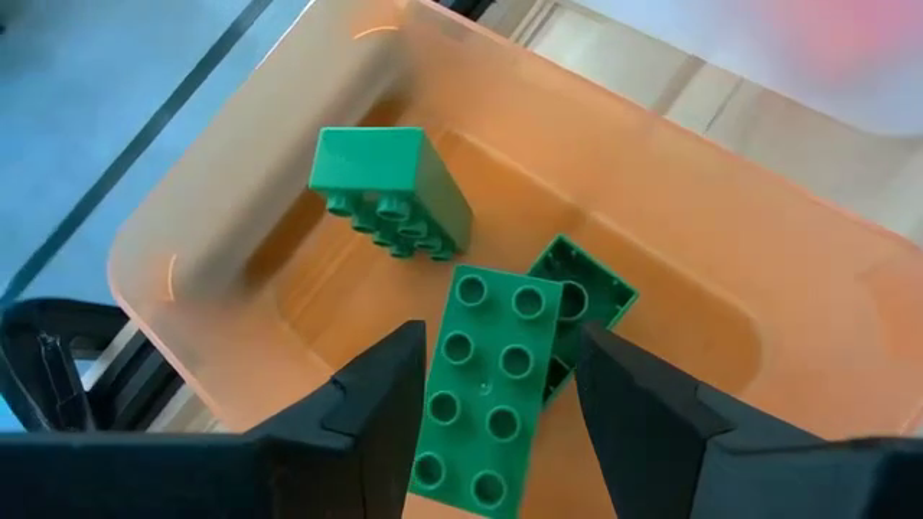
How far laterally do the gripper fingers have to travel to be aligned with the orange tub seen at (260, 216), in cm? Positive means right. -9
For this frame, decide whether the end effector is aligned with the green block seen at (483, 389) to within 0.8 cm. no
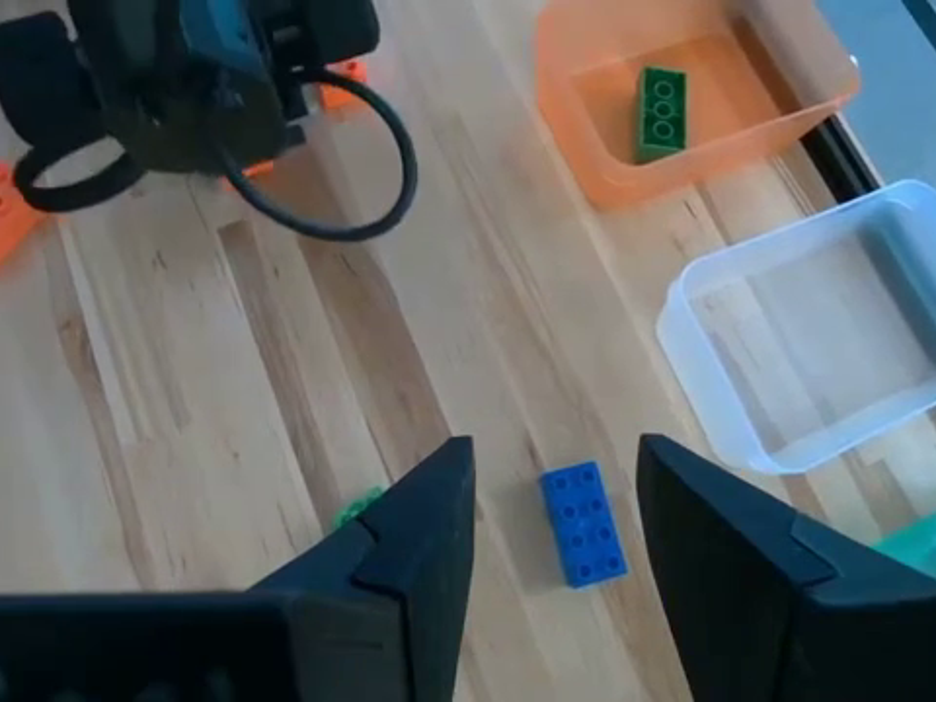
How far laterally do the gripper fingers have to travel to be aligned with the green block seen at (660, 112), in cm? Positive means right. +10
